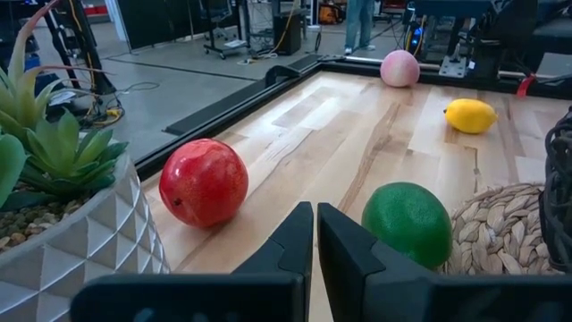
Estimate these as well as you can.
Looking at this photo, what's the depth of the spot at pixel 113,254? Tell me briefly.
The spot at pixel 113,254 sits about 6.4 inches away.
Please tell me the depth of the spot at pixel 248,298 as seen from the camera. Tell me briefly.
Its depth is about 1.4 inches.
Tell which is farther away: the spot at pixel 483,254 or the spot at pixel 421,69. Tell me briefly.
The farther one is the spot at pixel 421,69.
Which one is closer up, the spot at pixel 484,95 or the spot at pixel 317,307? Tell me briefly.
Closer: the spot at pixel 317,307
